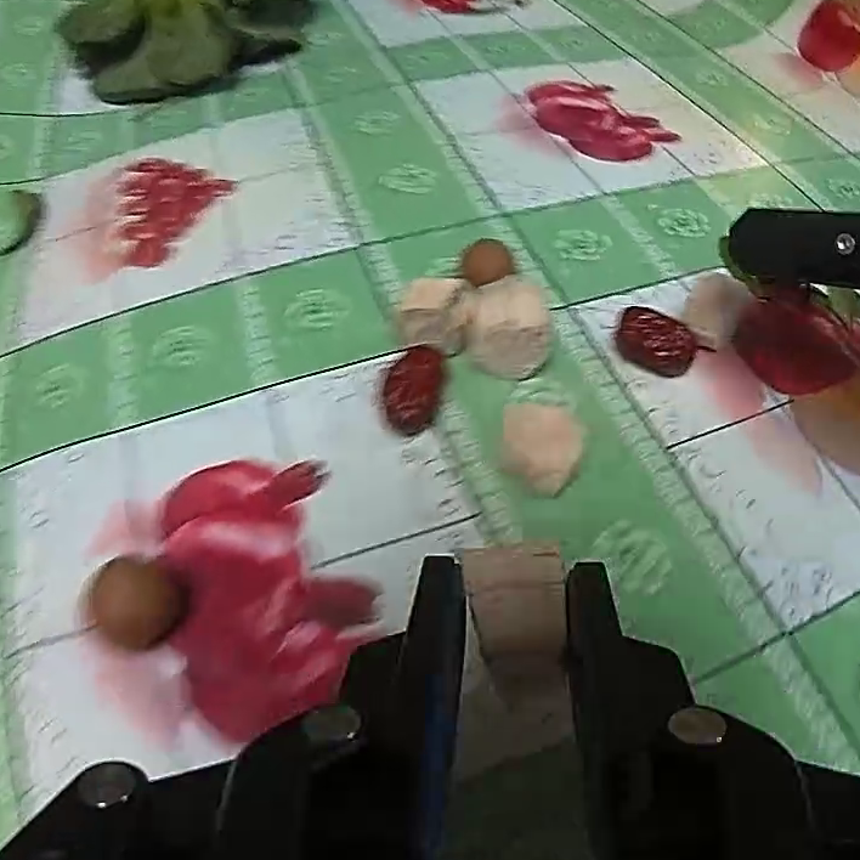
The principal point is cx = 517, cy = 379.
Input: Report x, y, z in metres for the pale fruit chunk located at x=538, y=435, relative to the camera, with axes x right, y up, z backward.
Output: [0.007, -0.013, -0.205]
